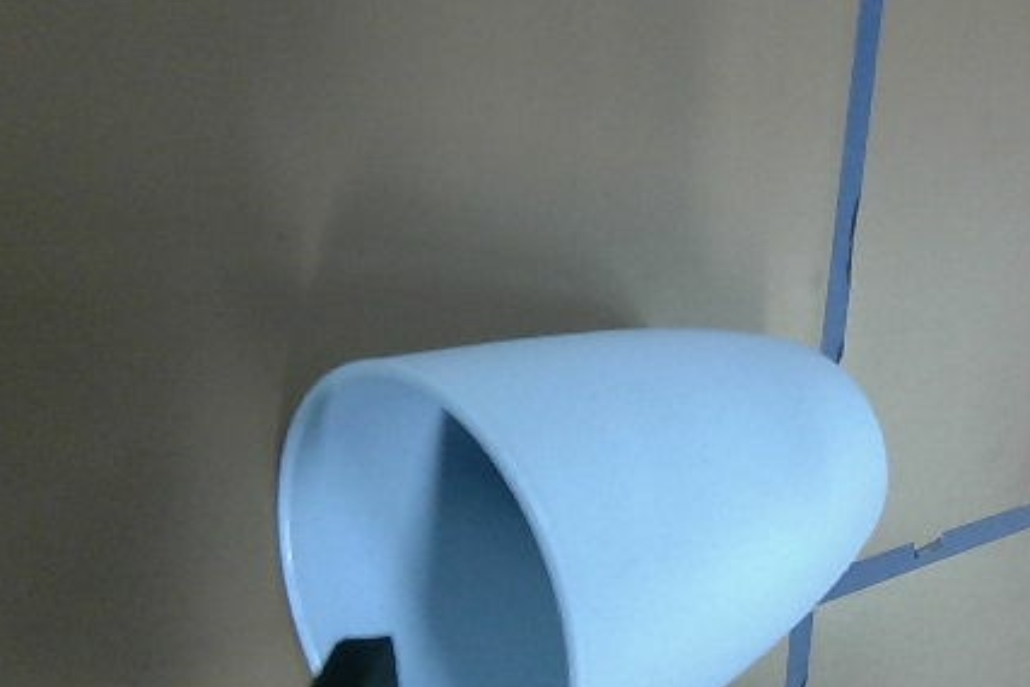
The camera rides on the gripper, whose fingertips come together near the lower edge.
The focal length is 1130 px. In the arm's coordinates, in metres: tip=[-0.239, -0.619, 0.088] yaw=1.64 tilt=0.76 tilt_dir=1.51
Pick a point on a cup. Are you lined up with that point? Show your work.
Cup: at (613, 558)
Spot straight below the gripper: (655, 612)
Gap right in the picture ≈ -0.006 m
Gap up in the picture ≈ 0.010 m
Picture right, in the arm's axes = (cos(yaw), sin(yaw)) = (cos(1.64), sin(1.64)) = (-0.069, 0.998)
Picture up, in the arm's axes = (-sin(yaw), cos(yaw)) = (-0.998, -0.069)
Move = gap right × picture right + gap up × picture up = -0.006 × (-0.069, 0.998) + 0.010 × (-0.998, -0.069) = (-0.010, -0.007) m
Goal = tip + move = (-0.239, -0.619) + (-0.010, -0.007) = (-0.249, -0.626) m
Length of the move = √((-0.010)² + (-0.007)²) = 0.012 m
Lined up (within 0.02 m)? 0.012 < 0.02, so yes
